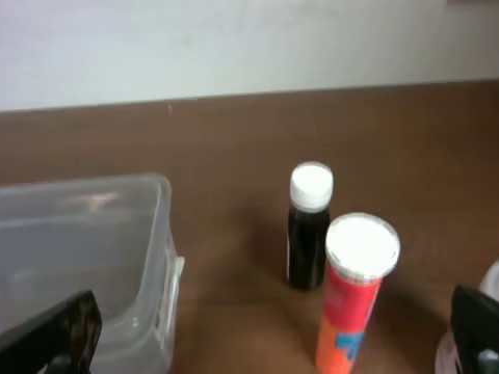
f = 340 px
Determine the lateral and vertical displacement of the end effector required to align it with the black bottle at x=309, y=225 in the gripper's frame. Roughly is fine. 0.03 metres to the right and 0.06 metres down
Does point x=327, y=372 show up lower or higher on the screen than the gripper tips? lower
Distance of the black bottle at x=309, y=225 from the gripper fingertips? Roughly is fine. 0.15 metres
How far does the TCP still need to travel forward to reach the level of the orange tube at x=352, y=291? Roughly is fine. 0.06 metres
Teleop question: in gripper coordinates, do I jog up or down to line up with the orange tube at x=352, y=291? down
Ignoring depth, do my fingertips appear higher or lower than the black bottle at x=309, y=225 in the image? lower
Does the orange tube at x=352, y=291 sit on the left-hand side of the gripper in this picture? no
